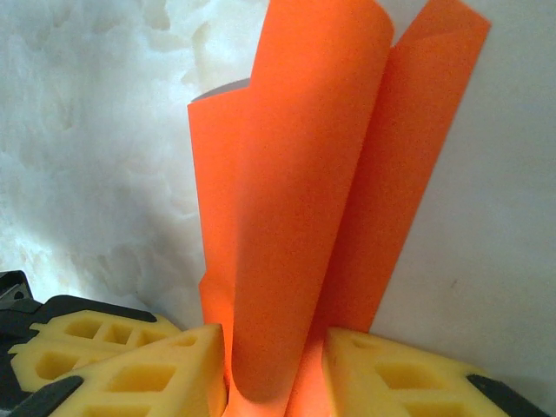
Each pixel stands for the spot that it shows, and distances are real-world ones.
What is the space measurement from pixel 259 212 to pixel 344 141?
0.071ft

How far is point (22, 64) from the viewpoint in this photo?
18.6 centimetres

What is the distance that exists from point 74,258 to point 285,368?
0.161m

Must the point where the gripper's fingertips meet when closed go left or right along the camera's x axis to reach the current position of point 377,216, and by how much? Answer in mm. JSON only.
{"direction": "right", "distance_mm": 20}

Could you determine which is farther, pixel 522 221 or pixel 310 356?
pixel 310 356

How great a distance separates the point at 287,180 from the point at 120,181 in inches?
4.16

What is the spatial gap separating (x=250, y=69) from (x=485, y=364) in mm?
88

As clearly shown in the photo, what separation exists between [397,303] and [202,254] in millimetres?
68

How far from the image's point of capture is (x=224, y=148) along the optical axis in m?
0.099

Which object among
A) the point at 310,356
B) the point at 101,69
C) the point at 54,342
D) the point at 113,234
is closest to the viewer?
the point at 310,356

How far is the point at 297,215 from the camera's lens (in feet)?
0.220

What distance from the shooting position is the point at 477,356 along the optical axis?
70 millimetres

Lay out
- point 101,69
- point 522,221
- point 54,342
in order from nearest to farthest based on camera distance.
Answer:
point 522,221 < point 54,342 < point 101,69

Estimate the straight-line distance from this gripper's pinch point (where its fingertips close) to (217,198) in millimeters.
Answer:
45

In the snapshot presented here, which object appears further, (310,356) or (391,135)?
(310,356)

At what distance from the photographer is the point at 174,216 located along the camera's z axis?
0.125 metres

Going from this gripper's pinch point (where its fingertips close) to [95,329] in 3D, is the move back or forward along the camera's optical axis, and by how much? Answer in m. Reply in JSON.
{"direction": "forward", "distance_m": 0.031}

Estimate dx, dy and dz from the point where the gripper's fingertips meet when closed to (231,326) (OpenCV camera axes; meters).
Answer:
(-0.015, -0.001, 0.011)

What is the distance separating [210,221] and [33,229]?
0.607 feet

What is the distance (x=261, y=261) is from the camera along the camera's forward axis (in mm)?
73

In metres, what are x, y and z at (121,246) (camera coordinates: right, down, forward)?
(-0.072, 0.016, 0.155)

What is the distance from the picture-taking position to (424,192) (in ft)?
0.230

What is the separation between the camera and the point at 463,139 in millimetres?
64

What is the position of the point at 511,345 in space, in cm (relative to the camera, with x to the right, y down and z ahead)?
(4.5, 2.6, 6.6)

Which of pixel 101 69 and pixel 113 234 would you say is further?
pixel 113 234

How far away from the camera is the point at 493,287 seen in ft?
0.215

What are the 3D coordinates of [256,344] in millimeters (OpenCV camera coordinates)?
(-5, 31, 80)
